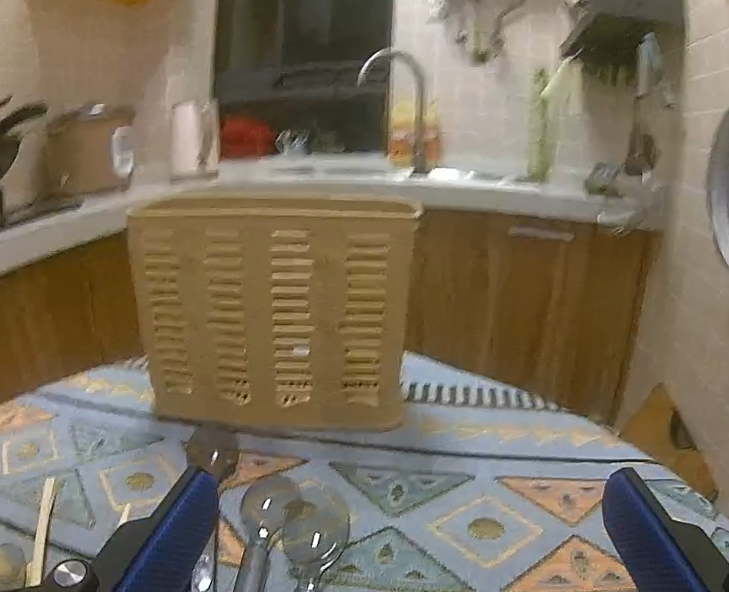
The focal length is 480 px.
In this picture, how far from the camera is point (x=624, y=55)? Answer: approximately 99.5 cm
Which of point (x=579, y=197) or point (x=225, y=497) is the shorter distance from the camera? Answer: point (x=225, y=497)
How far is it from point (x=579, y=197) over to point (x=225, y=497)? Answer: approximately 95.6 cm
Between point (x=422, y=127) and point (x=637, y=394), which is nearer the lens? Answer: point (x=637, y=394)
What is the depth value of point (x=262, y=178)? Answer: approximately 117.7 cm
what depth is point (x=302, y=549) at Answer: approximately 21.2 cm
